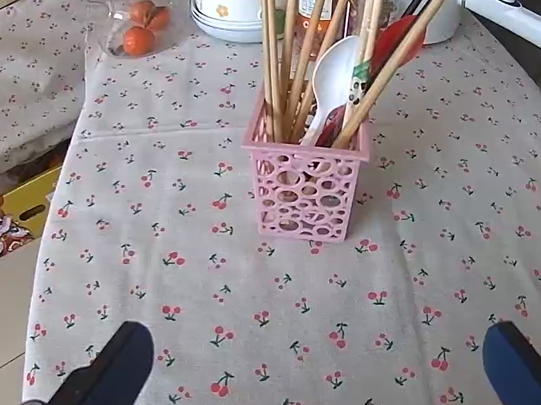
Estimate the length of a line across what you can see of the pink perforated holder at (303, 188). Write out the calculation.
Actual span ≈ 6.8 cm
Edges: (252, 161), (354, 187)
Span in pixels = √((354 - 252)² + (187 - 161)²) = 105 px
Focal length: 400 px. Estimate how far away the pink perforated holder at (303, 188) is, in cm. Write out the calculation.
Distance = focal length · actual span / span in pixels = 400 · 6.8 / 105 = 25.9 cm
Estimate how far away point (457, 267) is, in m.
0.301
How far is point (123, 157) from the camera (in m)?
0.345
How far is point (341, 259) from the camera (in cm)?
30.2
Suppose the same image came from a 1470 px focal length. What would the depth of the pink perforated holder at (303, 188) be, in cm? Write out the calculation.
Distance = focal length · actual span / span in pixels = 1470 · 6.8 / 105 = 95.2 cm
